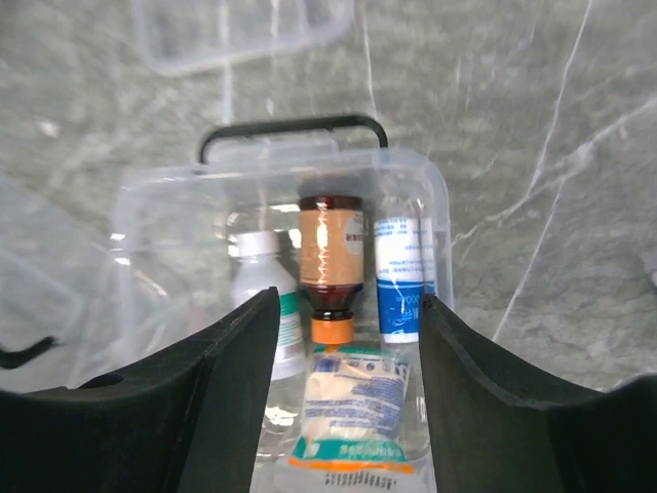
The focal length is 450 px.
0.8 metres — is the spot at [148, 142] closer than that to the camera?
Yes.

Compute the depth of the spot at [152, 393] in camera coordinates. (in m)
0.067 metres.

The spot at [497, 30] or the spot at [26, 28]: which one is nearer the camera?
The spot at [497, 30].

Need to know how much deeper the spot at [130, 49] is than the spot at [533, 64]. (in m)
0.050 metres.

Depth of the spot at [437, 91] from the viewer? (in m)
0.320 metres.

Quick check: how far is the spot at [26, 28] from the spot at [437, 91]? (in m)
0.331 metres.

